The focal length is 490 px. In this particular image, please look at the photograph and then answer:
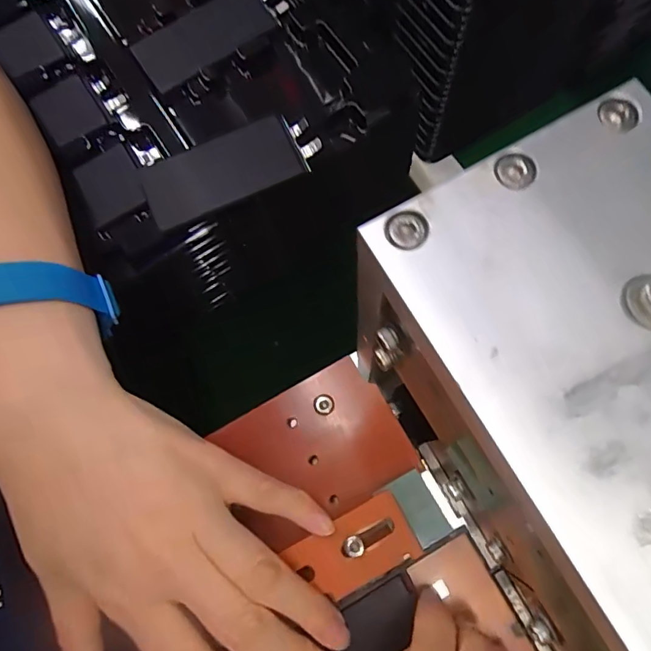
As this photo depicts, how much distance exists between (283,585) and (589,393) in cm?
14.4

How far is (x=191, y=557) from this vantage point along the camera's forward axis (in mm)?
187

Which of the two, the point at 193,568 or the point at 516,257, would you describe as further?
the point at 193,568

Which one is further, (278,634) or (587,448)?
(278,634)

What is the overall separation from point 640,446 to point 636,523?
15mm

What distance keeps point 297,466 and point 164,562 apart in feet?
0.225

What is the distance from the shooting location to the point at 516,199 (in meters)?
0.111

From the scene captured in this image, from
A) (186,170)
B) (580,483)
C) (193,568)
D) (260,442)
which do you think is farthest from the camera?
(186,170)

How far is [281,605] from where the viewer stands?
18.9cm

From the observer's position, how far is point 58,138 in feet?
0.928

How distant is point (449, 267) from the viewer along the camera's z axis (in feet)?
0.351

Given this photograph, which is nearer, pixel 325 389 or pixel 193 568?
pixel 193 568

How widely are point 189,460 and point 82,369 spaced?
2.37 inches

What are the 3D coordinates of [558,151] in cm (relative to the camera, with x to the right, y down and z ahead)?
(5.5, -4.1, 11.3)

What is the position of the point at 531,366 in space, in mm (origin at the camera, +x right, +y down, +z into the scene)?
(43, 9, 101)

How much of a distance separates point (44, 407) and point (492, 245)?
17.8cm

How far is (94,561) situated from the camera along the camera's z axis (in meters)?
0.185

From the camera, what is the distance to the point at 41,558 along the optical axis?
0.197 meters

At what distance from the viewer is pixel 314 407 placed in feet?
0.771

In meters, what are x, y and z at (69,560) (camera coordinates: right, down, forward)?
(-0.096, 0.088, 0.188)

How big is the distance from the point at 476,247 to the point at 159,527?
154mm

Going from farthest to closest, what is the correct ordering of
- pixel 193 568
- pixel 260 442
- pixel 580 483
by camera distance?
pixel 260 442
pixel 193 568
pixel 580 483

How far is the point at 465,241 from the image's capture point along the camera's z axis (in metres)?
0.108
